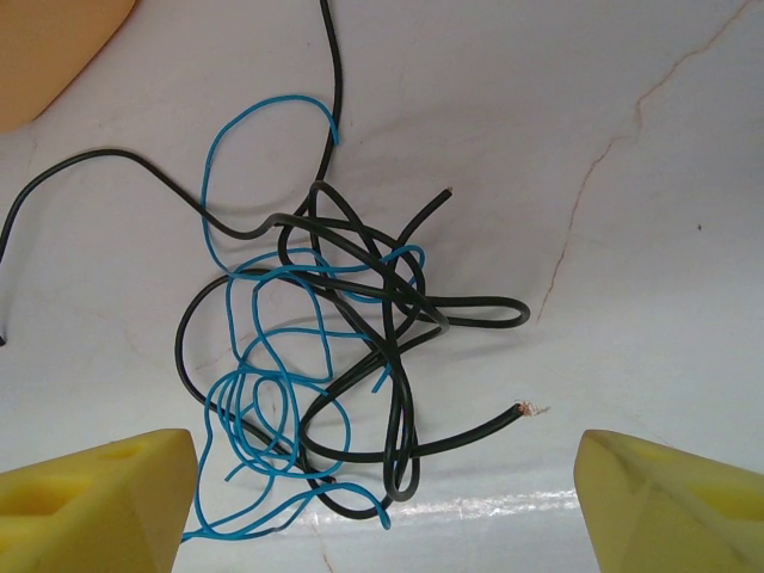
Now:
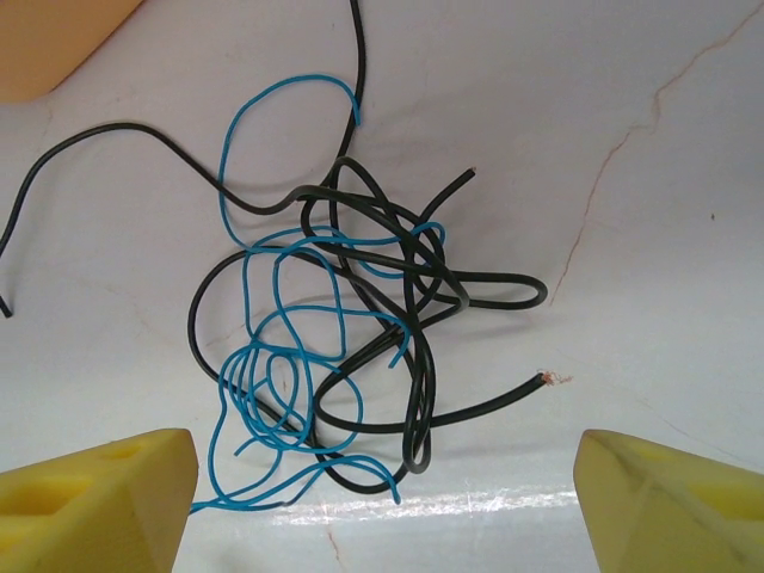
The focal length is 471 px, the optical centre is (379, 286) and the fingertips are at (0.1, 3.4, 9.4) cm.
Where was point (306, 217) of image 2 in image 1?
[283, 245]
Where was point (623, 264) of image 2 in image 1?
[610, 278]
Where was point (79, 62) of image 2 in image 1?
[60, 90]
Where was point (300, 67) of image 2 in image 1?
[276, 88]
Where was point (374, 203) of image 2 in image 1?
[350, 227]
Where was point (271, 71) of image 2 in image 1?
[248, 92]
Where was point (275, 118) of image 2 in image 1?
[254, 140]
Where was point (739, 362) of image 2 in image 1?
[731, 376]
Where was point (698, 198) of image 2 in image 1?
[683, 209]
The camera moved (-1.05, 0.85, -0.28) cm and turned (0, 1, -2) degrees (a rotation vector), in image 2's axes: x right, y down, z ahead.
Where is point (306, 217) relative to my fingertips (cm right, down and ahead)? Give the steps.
In image 1: (283, 245)
Lens distortion: small
Corrected for the turn = (283, 245) rotated by (0, -1, 2) degrees = (276, 241)
Disparity in x = 276 − 306 = -30 px
Pixels from centre = 276 − 379 = -103 px
Depth = (focal length × move right − pixels from centre × move ahead) ÷ disparity = (471 × (-1.05) − (-103) × (-0.28)) ÷ (-30) = (-494.55 − 28.84) ÷ (-30) = -523.39 ÷ (-30) = 17.4 cm
Right of the camera = (x − centre x) × depth ÷ focal length = (306 − 379) × 17.4 ÷ 471 = -2.7 cm
Down from the camera = (y − centre y) × depth ÷ focal length = (217 − 286) × 17.4 ÷ 471 = -2.5 cm
Offset = (right, down, depth) − fingertips = (-2.7, -2.5, 17.4) − (0.1, 3.4, 9.4) = (-2.8, -5.9, 8.0) cm
Would closing now pinch that exact spot? no
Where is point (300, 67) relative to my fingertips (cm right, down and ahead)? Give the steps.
In image 1: (276, 88)
Lens distortion: small
Corrected for the turn = (276, 88) rotated by (0, -1, 2) degrees = (274, 84)
Disparity in x = 274 − 300 = -26 px
Pixels from centre = 274 − 379 = -105 px
Depth = (focal length × move right − pixels from centre × move ahead) ÷ disparity = (471 × (-1.05) − (-105) × (-0.28)) ÷ (-26) = (-494.55 − 29.4) ÷ (-26) = -523.95 ÷ (-26) = 20.2 cm
Right of the camera = (x − centre x) × depth ÷ focal length = (300 − 379) × 20.2 ÷ 471 = -3.4 cm
Down from the camera = (y − centre y) × depth ÷ focal length = (67 − 286) × 20.2 ÷ 471 = -9.4 cm
Offset = (right, down, depth) − fingertips = (-3.4, -9.4, 20.2) − (0.1, 3.4, 9.4) = (-3.5, -12.8, 10.8) cm
Would closing now pinch that exact spot? no
